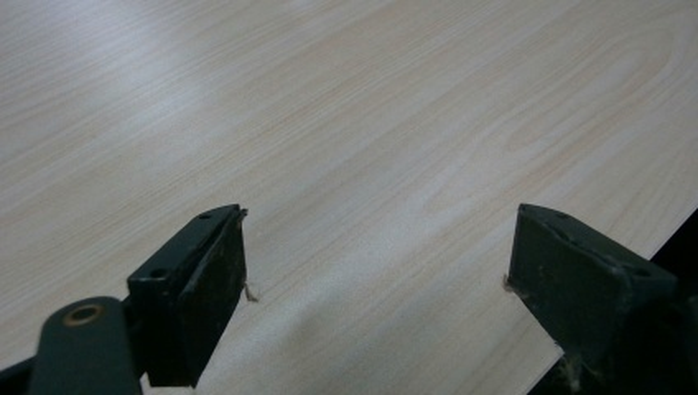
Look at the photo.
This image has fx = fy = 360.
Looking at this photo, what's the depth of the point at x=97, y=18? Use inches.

9.6 inches.

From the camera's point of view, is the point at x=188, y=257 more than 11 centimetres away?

No.

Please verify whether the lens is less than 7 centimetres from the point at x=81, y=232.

No.

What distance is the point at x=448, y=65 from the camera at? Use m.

0.194 metres.

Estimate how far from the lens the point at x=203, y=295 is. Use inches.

2.9 inches.

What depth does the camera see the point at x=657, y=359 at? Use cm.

6.4 centimetres.

